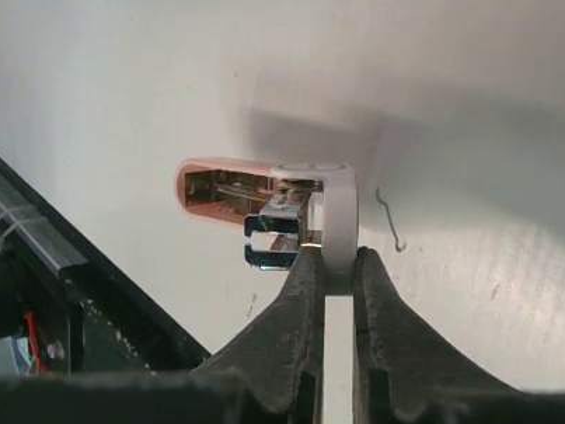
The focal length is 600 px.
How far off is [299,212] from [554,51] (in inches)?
3.09

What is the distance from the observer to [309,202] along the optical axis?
6.86 inches

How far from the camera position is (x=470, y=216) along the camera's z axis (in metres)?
0.167

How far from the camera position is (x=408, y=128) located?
0.592ft

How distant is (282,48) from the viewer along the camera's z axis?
22.1 cm

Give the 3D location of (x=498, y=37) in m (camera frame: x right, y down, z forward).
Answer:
(0.057, -0.046, 0.151)

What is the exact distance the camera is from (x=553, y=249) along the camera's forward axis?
149mm

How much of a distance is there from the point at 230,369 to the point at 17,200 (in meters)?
0.483

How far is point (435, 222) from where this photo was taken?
0.585 ft

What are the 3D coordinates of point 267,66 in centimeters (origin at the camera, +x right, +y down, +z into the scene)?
(-0.5, -5.5, 22.9)

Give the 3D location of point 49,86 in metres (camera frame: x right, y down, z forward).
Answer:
(-0.152, -0.083, 0.412)

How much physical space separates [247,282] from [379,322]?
0.561ft

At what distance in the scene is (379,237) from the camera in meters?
0.197

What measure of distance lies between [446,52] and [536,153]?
39 millimetres

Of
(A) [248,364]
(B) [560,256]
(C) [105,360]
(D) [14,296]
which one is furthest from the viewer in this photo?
(D) [14,296]

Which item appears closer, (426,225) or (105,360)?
(426,225)

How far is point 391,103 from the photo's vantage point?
184 millimetres

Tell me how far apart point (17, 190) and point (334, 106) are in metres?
0.390

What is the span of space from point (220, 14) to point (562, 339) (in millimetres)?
179

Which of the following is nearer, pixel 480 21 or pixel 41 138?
pixel 480 21

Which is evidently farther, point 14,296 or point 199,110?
point 14,296

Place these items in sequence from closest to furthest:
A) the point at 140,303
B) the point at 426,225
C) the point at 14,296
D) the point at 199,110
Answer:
the point at 426,225
the point at 199,110
the point at 140,303
the point at 14,296

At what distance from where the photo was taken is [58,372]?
1.484 ft
